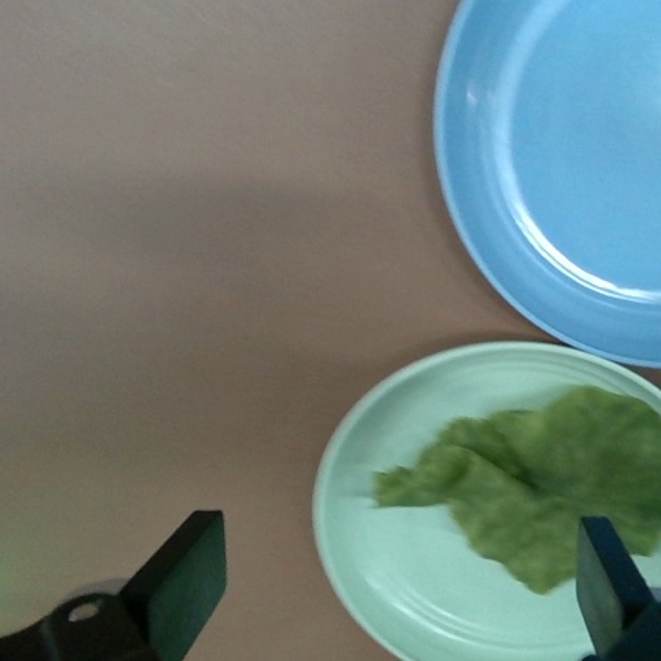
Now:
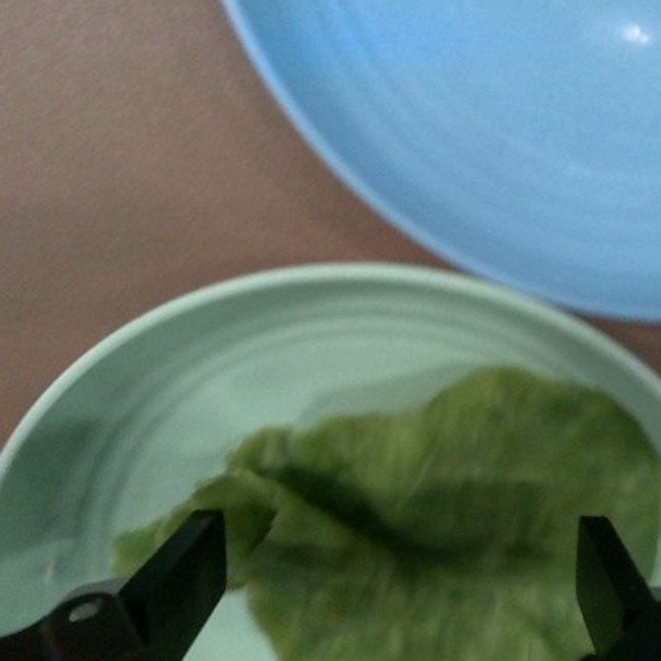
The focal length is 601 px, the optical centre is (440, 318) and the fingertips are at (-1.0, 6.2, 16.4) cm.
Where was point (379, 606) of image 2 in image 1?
[522, 513]
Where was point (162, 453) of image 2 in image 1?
[404, 430]
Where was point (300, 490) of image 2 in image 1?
[479, 452]
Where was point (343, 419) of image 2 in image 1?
[501, 413]
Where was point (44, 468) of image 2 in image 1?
[351, 441]
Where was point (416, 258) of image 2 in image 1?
[542, 337]
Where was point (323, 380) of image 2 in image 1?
[489, 392]
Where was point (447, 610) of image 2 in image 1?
[556, 515]
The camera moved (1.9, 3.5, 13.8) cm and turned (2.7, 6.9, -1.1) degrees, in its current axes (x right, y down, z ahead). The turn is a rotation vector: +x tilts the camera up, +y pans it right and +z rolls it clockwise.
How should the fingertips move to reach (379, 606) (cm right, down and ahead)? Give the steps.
Same point in image 1: (522, 513)
Lens distortion: small
With the camera's turn undone = (522, 513) rotated by (-2.7, -6.9, 1.1) degrees = (446, 544)
Parallax in x = 446 - 379 = 67 px
Pixels from centre = 446 - 440 = 6 px
Depth = (focal length * move right - pixels from centre * move ahead) / parallax = (601 * 1.9 - 6 * 13.8) / 67 = (1141.9 - 82.8) / 67 = 1059.1 / 67 = 15.8 cm
Right of the camera = (x - centre x) * depth / focal length = (379 - 440) * 15.8 / 601 = -1.6 cm
Down from the camera = (y - centre y) * depth / focal length = (606 - 318) * 15.8 / 601 = 7.6 cm
From the fingertips = (right, down, depth) - fingertips = (-1.6, 7.6, 15.8) - (-1.0, 6.2, 16.4) = (-0.6, 1.4, -0.6) cm
Would closing now pinch that exact spot? maybe
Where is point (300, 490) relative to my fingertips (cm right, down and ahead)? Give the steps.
Same point in image 1: (479, 452)
Lens distortion: small
With the camera's turn undone = (479, 452) rotated by (-2.7, -6.9, 1.1) degrees = (404, 482)
Parallax in x = 404 - 300 = 104 px
Pixels from centre = 404 - 440 = -36 px
Depth = (focal length * move right - pixels from centre * move ahead) / parallax = (601 * 1.9 - (-36) * 13.8) / 104 = (1141.9 - (-496.8)) / 104 = 1638.7 / 104 = 15.8 cm
Right of the camera = (x - centre x) * depth / focal length = (300 - 440) * 15.8 / 601 = -3.7 cm
Down from the camera = (y - centre y) * depth / focal length = (490 - 318) * 15.8 / 601 = 4.5 cm
From the fingertips = (right, down, depth) - fingertips = (-3.7, 4.5, 15.8) - (-1.0, 6.2, 16.4) = (-2.7, -1.7, -0.6) cm
Would closing now pinch that exact spot? maybe
